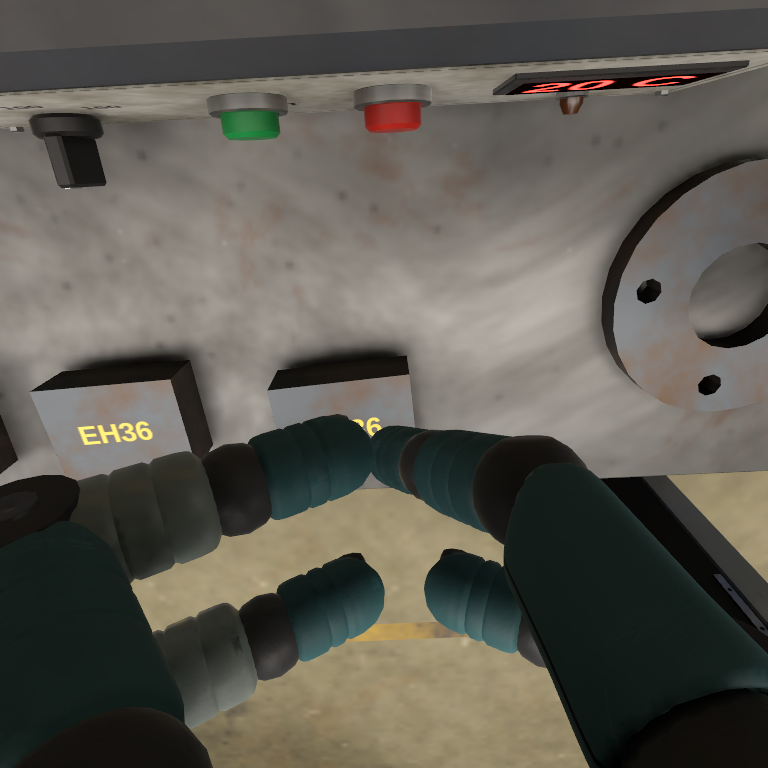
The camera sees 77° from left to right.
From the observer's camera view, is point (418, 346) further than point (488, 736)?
No

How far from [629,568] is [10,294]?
1.102ft

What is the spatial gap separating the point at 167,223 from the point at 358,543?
4.439 ft

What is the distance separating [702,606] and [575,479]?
0.022 meters

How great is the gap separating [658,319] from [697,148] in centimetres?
8.8

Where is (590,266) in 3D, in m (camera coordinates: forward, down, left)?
(0.270, -0.066, -0.117)

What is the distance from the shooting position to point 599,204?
25.7cm

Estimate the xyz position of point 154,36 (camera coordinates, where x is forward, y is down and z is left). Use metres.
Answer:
(0.135, -0.098, 0.065)

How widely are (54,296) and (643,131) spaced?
1.091 ft

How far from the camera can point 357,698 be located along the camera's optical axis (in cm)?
178.1

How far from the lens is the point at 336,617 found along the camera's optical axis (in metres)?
0.098

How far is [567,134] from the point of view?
0.243 metres

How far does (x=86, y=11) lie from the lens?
0.434 feet

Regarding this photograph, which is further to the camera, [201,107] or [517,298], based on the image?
[517,298]

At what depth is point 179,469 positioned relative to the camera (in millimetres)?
76

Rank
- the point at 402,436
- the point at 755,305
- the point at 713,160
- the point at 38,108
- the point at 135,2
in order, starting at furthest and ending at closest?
the point at 755,305 → the point at 713,160 → the point at 38,108 → the point at 135,2 → the point at 402,436

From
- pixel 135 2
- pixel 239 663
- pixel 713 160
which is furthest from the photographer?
pixel 713 160

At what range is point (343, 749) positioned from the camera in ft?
6.260

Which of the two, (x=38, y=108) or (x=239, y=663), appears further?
(x=38, y=108)

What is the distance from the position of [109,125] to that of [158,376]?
130 mm

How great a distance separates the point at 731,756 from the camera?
36mm

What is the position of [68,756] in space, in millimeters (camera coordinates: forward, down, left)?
(38, 30, 25)

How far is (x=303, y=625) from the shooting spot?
0.314 ft
